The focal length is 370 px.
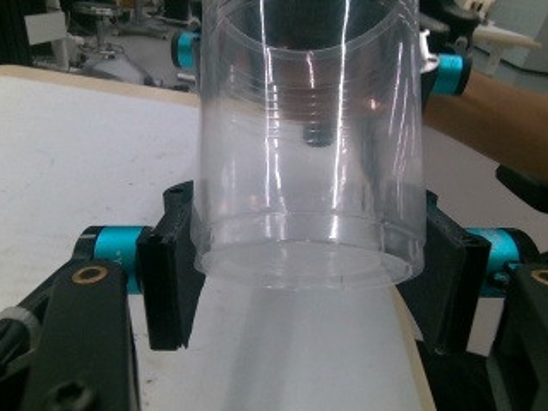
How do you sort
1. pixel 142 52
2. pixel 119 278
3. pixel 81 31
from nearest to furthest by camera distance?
pixel 119 278 → pixel 81 31 → pixel 142 52

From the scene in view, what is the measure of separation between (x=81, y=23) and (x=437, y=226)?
334.5cm

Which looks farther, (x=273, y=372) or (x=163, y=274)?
(x=273, y=372)

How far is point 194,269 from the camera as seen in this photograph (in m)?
0.09

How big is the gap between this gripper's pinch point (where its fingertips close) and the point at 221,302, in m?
0.14

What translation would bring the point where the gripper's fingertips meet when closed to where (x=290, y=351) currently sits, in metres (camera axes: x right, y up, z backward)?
(0.003, -0.078, -0.101)

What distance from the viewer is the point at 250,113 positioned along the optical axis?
0.08 meters

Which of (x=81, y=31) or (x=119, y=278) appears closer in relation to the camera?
(x=119, y=278)

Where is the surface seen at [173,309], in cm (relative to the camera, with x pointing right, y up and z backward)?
(-2.3, -2.4, -8.4)

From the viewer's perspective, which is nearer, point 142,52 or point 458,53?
point 458,53

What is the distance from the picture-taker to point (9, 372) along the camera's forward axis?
5.9cm

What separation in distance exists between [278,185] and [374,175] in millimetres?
21

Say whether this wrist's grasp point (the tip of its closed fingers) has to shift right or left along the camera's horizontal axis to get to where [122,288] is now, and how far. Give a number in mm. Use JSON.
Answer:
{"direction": "left", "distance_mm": 34}

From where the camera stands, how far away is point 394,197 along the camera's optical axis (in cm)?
8.1

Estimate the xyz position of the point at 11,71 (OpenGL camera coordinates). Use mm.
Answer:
(-416, 213, -566)

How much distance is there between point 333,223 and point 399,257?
0.053 ft

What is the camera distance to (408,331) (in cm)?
24.4

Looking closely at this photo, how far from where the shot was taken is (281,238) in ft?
0.25

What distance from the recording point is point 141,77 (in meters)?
1.88

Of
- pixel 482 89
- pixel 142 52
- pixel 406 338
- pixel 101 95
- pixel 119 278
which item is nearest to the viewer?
pixel 119 278

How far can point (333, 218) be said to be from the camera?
77 millimetres

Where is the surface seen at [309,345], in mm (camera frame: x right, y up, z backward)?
(21, -83, -221)

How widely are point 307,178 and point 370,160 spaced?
0.01 m

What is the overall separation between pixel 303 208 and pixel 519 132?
1.002 feet

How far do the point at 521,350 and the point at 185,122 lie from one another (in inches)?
18.67

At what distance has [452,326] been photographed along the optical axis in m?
0.09

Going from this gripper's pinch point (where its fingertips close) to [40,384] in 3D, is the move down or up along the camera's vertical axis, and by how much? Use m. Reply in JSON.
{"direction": "down", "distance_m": 0.017}
